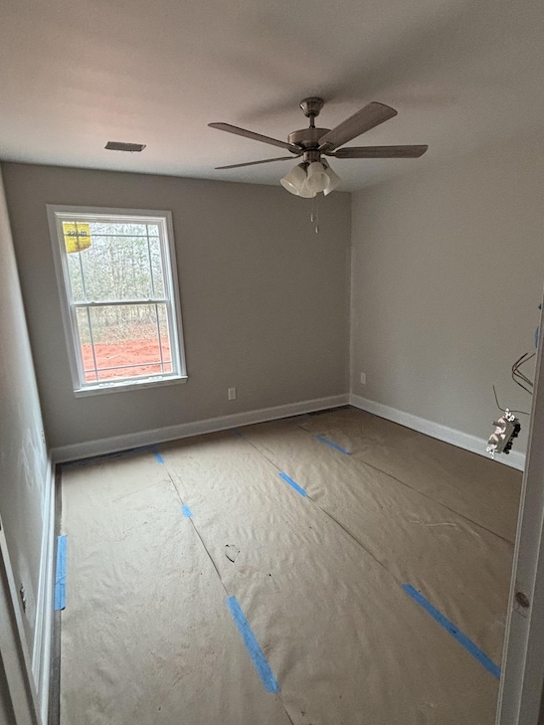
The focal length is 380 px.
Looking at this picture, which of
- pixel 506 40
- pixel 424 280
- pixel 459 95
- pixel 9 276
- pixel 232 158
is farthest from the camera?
pixel 424 280

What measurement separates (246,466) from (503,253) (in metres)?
2.65

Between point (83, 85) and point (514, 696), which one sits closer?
point (514, 696)

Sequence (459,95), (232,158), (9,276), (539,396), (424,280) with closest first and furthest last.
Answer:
(539,396) < (459,95) < (9,276) < (232,158) < (424,280)

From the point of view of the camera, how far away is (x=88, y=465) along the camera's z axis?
3.35 metres

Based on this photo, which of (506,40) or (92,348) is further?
(92,348)

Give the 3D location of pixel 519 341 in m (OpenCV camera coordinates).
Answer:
(1.89, -0.15, 2.92)

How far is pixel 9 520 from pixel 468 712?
5.93 feet

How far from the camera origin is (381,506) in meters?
2.59

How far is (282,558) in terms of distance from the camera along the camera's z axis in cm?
213

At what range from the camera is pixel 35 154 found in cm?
286

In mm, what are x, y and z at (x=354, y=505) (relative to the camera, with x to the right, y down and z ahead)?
(571, 998, 2615)

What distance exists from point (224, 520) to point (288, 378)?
2131 millimetres

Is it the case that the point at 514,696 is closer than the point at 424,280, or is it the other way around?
the point at 514,696

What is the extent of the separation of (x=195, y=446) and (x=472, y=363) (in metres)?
2.63

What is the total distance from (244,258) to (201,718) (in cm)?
353

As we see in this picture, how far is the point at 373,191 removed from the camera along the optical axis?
161 inches

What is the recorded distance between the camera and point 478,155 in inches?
119

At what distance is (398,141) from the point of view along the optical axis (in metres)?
2.75

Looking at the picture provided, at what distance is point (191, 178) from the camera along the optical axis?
3665 mm

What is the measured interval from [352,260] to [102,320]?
2.77 m

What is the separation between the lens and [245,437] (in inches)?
153

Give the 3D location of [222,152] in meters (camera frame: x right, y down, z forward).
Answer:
(-0.37, -1.55, 2.91)
